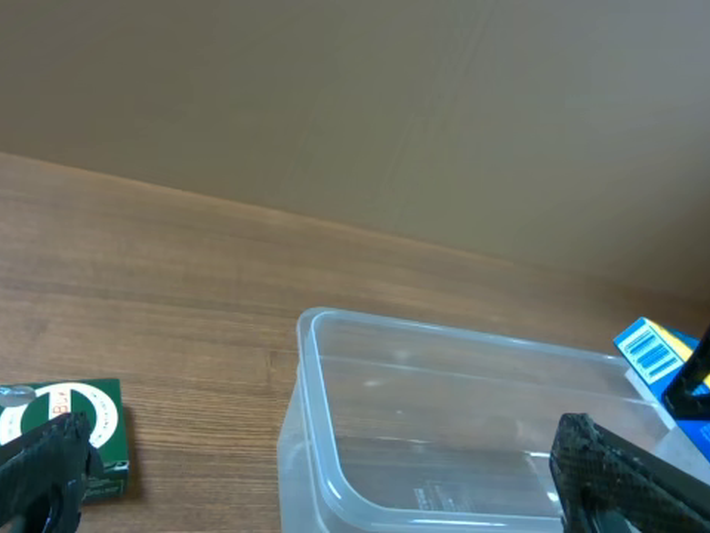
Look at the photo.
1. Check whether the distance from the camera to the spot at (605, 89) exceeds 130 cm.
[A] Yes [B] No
B
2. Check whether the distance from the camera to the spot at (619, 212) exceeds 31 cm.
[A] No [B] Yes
B
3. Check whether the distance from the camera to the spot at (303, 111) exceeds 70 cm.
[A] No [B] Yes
A
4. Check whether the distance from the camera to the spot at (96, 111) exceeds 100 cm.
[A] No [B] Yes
A
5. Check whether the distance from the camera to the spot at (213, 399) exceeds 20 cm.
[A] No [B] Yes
B
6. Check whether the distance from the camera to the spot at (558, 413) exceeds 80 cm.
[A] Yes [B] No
B
